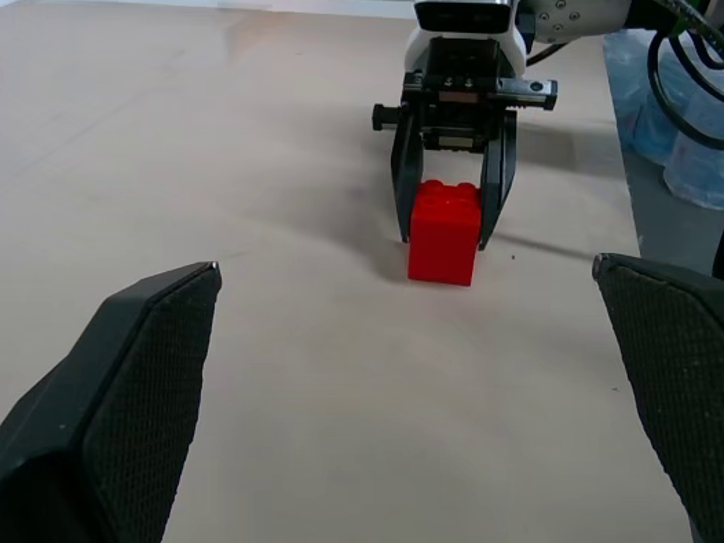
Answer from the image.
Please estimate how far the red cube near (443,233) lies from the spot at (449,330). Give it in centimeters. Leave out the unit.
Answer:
4.4
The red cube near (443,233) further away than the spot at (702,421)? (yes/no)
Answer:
Yes
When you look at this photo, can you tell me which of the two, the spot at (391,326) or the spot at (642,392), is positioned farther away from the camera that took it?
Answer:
spot at (391,326)
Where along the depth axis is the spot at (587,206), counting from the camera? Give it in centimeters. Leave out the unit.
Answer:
31.5
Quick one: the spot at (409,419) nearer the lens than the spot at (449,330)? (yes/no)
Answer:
Yes
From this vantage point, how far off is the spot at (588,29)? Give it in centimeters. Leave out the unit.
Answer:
31.6
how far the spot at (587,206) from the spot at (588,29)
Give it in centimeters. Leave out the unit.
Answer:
10.8
